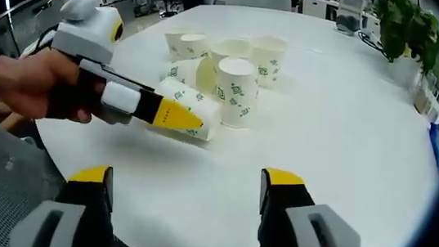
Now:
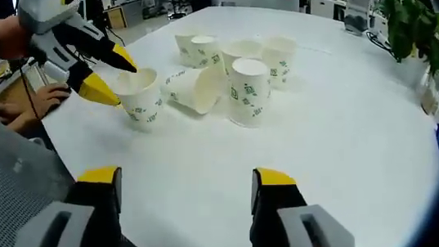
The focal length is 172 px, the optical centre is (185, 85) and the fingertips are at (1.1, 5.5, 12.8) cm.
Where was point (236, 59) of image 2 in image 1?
[224, 58]
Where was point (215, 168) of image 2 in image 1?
[204, 169]
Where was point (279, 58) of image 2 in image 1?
[269, 57]
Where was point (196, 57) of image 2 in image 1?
[185, 55]
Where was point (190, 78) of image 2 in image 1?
[179, 76]
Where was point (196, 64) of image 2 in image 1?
[185, 62]
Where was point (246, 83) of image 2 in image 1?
[233, 82]
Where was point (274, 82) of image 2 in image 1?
[264, 81]
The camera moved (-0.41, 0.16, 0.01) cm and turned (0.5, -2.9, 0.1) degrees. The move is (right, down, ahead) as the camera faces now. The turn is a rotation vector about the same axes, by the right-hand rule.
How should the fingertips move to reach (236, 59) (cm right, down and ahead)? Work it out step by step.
Match in image 1: (224, 58)
Lens distortion: small
Without the rotation = (224, 58) rotated by (-0.5, 2.9, -0.1) degrees = (233, 59)
Shift in x = 233 - 236 = -3 px, too small to triangulate
Depth by eye ≈ 25.6 cm
Right of the camera ≈ 7.9 cm
Down from the camera ≈ -4.0 cm
Offset = (right, down, depth) - fingertips = (7.9, -4.0, 25.6) - (1.1, 5.5, 12.8) = (6.8, -9.5, 12.8) cm
Between the fingers? no
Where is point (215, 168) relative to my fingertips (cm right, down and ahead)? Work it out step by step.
Match in image 1: (204, 169)
Lens distortion: small
Without the rotation = (204, 169) rotated by (-0.5, 2.9, -0.1) degrees = (213, 171)
Shift in y = 171 - 168 = 3 px, too small to triangulate
Depth by eye ≈ 19.5 cm
Right of the camera ≈ 3.7 cm
Down from the camera ≈ 10.5 cm
Offset = (right, down, depth) - fingertips = (3.7, 10.5, 19.5) - (1.1, 5.5, 12.8) = (2.6, 5.0, 6.7) cm
Between the fingers? no
